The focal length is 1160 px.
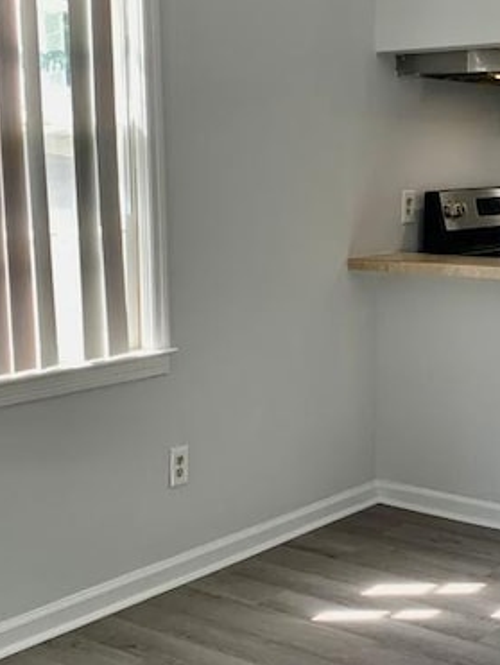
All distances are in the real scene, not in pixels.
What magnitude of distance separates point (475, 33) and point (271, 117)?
0.75 m

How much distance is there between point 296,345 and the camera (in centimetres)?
396

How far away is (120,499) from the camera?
339 centimetres

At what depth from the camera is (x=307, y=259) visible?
396cm

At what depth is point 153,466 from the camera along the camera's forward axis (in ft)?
11.4

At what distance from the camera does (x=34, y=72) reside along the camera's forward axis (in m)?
3.00

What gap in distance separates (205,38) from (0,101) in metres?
0.80

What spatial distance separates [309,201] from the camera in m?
3.93

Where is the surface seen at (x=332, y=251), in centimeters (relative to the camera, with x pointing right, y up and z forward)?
(29, 28, 406)

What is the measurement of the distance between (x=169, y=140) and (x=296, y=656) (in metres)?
1.50

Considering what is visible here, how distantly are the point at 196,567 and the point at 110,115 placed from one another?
1403mm

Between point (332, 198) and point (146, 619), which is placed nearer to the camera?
point (146, 619)

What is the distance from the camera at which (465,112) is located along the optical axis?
15.0 ft

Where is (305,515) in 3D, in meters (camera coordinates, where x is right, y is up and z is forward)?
(0.20, -0.64, 4.04)

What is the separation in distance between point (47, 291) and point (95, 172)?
358mm

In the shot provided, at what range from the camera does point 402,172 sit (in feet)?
14.1

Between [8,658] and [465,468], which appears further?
[465,468]

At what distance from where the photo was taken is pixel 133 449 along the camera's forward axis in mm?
3409

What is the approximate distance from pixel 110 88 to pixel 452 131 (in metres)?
1.75

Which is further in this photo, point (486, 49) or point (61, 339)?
point (486, 49)

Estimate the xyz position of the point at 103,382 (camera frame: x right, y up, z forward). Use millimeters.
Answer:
(-406, -140, 3274)
